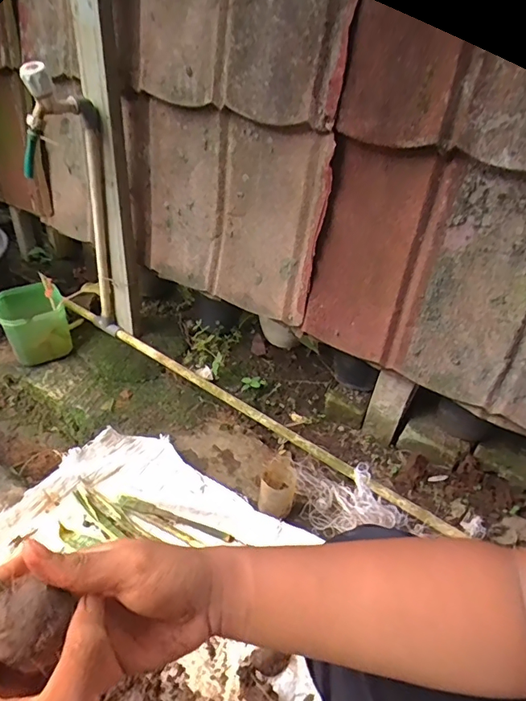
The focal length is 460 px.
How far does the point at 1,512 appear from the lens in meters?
0.864

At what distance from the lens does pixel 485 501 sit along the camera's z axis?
99.5cm

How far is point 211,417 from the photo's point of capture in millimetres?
1138

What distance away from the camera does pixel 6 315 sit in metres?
1.235

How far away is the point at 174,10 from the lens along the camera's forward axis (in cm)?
79.7

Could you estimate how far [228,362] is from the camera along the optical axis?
4.190 feet

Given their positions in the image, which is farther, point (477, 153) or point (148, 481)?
point (148, 481)

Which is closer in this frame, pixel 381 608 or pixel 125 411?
pixel 381 608

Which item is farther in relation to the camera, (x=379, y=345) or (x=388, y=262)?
(x=379, y=345)

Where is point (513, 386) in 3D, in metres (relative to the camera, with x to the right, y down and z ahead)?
(0.423, 0.060, 0.783)

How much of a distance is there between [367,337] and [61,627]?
29.20 inches

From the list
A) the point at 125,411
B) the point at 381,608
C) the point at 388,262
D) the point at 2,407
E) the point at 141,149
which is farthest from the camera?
the point at 2,407

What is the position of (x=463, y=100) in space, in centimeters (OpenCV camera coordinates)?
(24.3, -30.4, 56.2)

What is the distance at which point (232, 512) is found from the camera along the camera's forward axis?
90.0 cm

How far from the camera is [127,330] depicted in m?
1.234

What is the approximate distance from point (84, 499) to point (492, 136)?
906mm

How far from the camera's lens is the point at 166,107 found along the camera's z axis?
0.914 m

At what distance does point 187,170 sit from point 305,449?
25.95 inches

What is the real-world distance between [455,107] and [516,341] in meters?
0.378

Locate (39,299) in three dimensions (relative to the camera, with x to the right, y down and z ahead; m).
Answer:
(-0.599, -0.136, 1.238)

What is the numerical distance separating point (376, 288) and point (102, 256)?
67.4cm

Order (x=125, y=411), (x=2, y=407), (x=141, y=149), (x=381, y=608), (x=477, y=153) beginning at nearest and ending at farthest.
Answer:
1. (x=381, y=608)
2. (x=477, y=153)
3. (x=141, y=149)
4. (x=125, y=411)
5. (x=2, y=407)

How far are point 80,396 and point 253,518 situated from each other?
552mm
